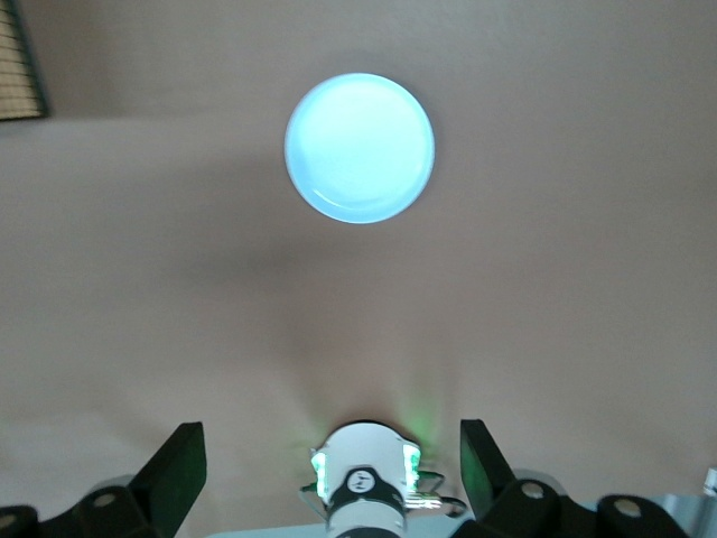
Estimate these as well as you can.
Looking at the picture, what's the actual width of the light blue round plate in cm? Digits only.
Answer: 18.9
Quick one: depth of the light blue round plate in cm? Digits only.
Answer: 55.8
